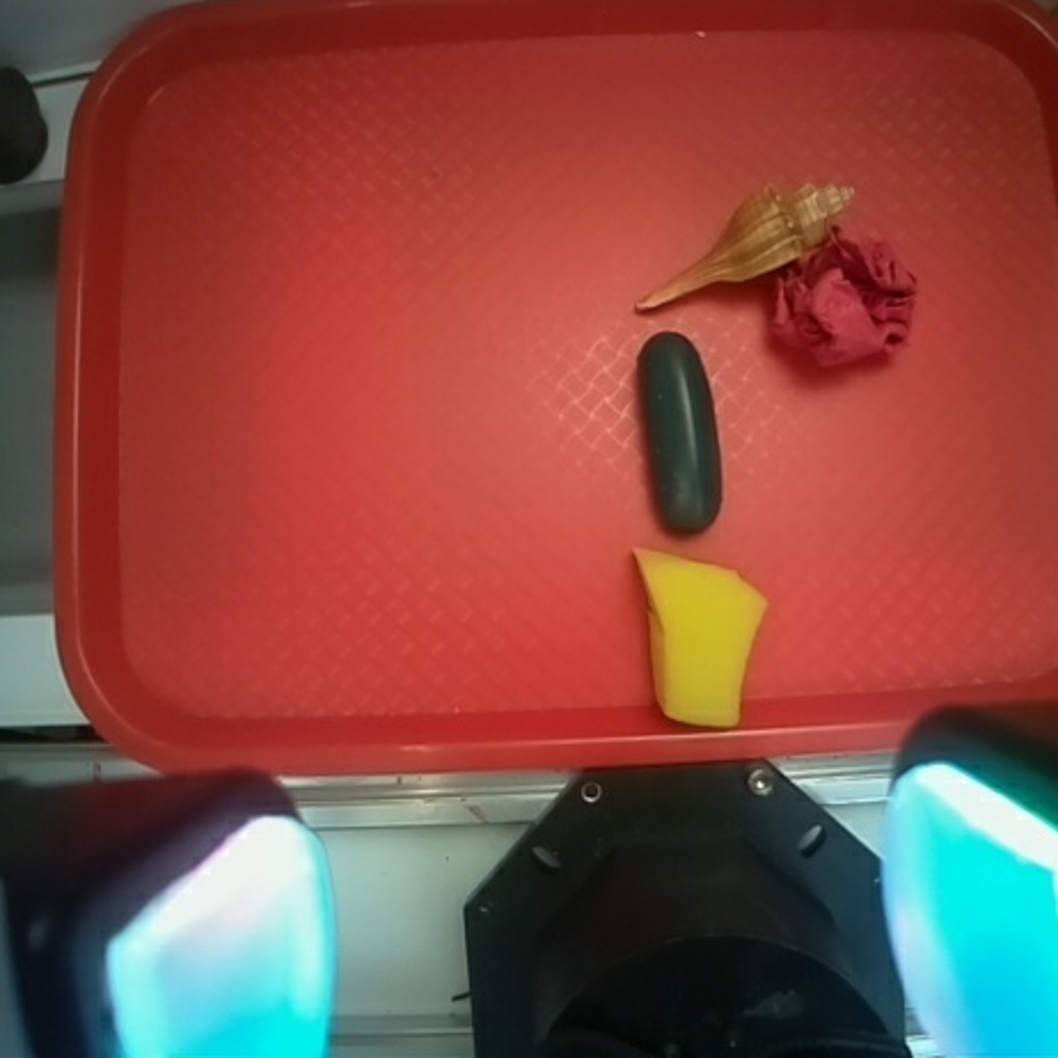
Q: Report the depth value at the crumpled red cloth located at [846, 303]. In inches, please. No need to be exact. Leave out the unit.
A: 10
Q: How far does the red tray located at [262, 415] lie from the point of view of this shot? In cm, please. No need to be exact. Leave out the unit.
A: 27
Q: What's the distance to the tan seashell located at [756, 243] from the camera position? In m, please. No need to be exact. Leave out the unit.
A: 0.26
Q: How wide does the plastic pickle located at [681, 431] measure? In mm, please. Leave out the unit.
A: 26
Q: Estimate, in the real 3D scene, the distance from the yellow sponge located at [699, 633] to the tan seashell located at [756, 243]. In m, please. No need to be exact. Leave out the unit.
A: 0.13
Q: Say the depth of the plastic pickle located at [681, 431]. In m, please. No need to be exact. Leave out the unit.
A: 0.26
